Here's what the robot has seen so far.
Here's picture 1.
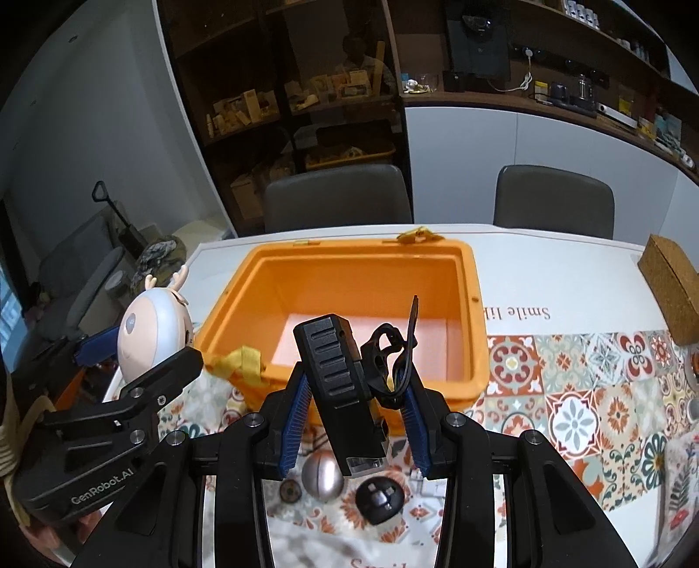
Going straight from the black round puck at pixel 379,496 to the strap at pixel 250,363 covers 19 centimetres.
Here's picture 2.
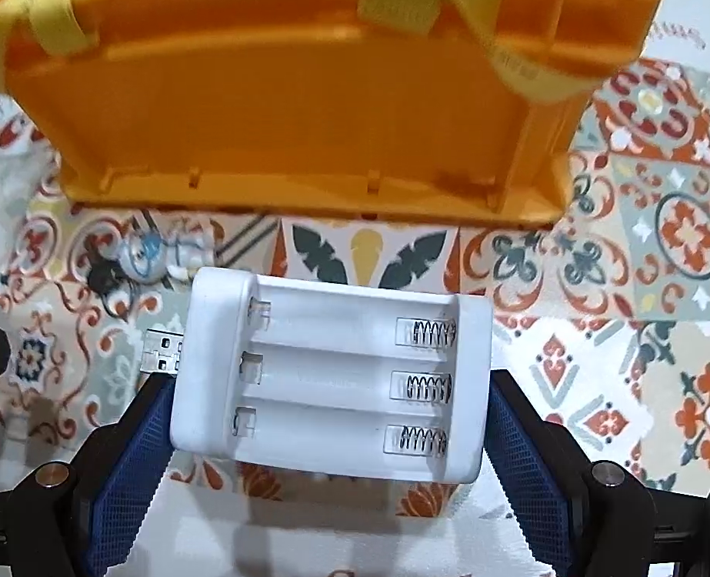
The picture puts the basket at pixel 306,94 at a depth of 17 centimetres.
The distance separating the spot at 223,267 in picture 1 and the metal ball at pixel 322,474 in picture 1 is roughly 54 centimetres.
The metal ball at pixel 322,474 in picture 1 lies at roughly 26 centimetres from the camera.
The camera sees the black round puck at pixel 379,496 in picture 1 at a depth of 23 centimetres.
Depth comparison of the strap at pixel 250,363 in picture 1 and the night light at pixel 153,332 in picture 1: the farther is the strap.
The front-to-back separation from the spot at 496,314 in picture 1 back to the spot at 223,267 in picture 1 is 23 centimetres.
